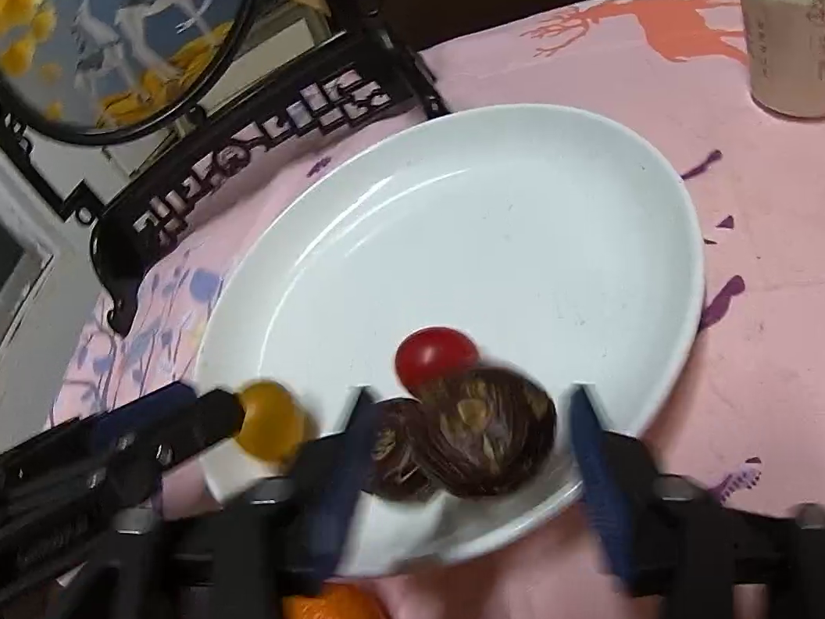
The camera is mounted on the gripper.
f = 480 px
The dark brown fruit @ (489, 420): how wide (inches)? 1.3
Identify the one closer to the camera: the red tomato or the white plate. red tomato
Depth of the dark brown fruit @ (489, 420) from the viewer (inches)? 4.5
